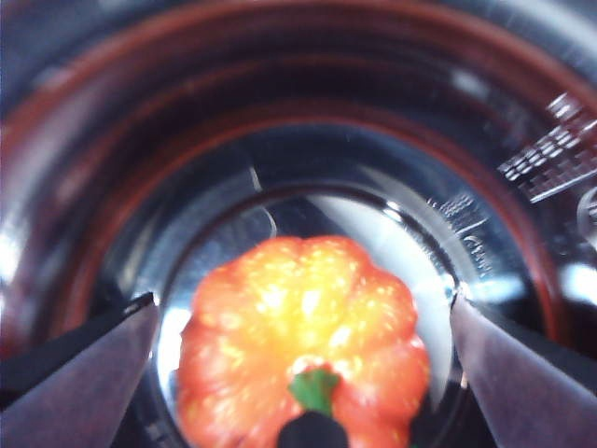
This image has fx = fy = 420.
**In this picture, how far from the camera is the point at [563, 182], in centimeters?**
13.3

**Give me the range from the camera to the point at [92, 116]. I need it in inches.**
4.8

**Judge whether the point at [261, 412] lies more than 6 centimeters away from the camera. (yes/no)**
yes

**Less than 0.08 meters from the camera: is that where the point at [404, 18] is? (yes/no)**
no

